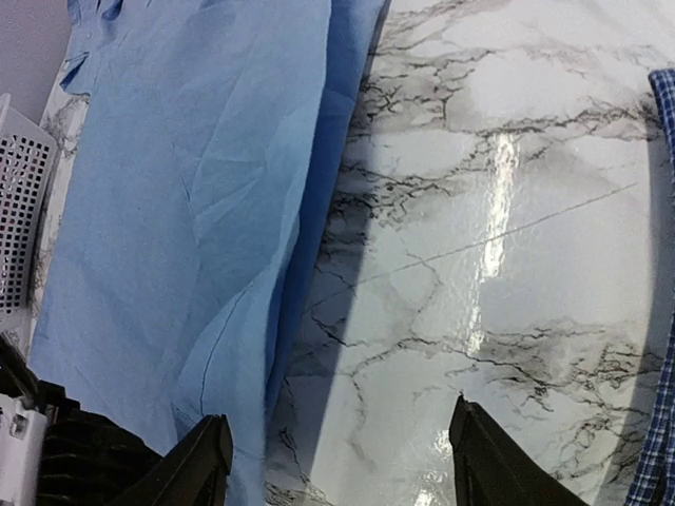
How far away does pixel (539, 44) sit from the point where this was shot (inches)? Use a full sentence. Pixel (539, 44) sits 6.0 inches from the camera.
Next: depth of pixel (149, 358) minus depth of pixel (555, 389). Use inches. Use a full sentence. How much farther pixel (149, 358) is than pixel (555, 389) from the camera: 4.3 inches.
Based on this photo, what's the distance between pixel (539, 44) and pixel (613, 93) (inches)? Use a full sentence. In the real scene, pixel (539, 44) and pixel (613, 93) are separated by 1.9 inches, point to point.
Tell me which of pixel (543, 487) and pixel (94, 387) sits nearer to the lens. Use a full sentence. Of pixel (543, 487) and pixel (94, 387), the lower depth value goes to pixel (543, 487).
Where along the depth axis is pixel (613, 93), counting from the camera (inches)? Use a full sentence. Pixel (613, 93) appears at a camera distance of 5.2 inches.
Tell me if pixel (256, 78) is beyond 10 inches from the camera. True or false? False
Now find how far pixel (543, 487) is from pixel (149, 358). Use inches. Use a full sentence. The real-world distance between pixel (149, 358) and pixel (543, 487) is approximately 10.2 inches.
